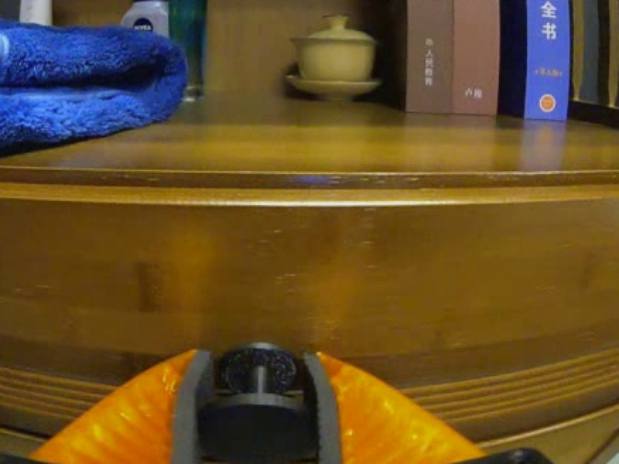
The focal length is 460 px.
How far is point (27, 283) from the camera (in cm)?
13.7
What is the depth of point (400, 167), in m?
0.15
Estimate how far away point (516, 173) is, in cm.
14.4
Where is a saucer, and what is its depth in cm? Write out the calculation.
Position in the image: (337, 89)
Opposite edges: (291, 85), (370, 90)
Size in pixels = sqrt((370 - 291)^2 + (90 - 85)^2) = 79 px
True size: about 6.9 cm
Distance = focal length * true size / size in pixels = 460 * 6.9 / 79 = 40.2 cm
